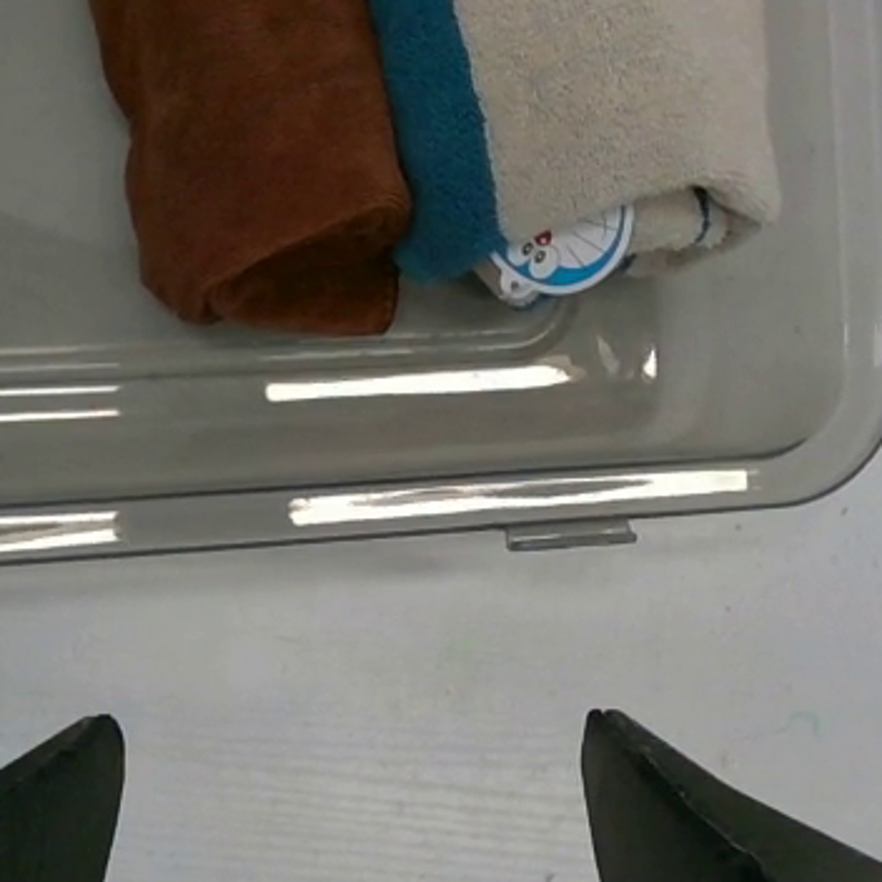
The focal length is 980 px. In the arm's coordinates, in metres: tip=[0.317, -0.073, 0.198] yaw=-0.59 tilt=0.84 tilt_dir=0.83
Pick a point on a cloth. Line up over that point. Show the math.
Cloth: at (562, 88)
Where the gripper would land: (286, 630)
Offset right in the picture ≈ 0.065 m
Offset up in the picture ≈ 0.148 m
Picture right, in the arm's axes = (cos(yaw), sin(yaw)) = (cos(-0.59), sin(-0.59)) = (0.831, -0.556)
Picture up, in the arm's axes = (-sin(yaw), cos(yaw)) = (0.556, 0.831)
Move = offset right * picture right + offset up * picture up = 0.065 * (0.831, -0.556) + 0.148 * (0.556, 0.831) = (0.136, 0.087) m
New position = tip + move = (0.317, -0.073) + (0.136, 0.087) = (0.453, 0.014) m
Distance to move = sqrt(0.136^2 + 0.087^2) = 0.161 m
Lined up to begin with (within 0.02 m)? 0.161 >= 0.02, so no
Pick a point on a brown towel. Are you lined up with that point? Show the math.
Brown towel: at (269, 194)
Where the gripper would land: (286, 630)
Offset right in the picture ≈ -0.010 m
Offset up in the picture ≈ 0.122 m
Picture right, in the arm's axes = (cos(yaw), sin(yaw)) = (cos(-0.59), sin(-0.59)) = (0.831, -0.556)
Picture up, in the arm's axes = (-sin(yaw), cos(yaw)) = (0.556, 0.831)
Move = offset right * picture right + offset up * picture up = -0.010 * (0.831, -0.556) + 0.122 * (0.556, 0.831) = (0.060, 0.107) m
New position = tip + move = (0.317, -0.073) + (0.060, 0.107) = (0.377, 0.034) m
Distance to move = sqrt(0.060^2 + 0.107^2) = 0.123 m
Lined up (within 0.02 m)? 0.123 >= 0.02, so no
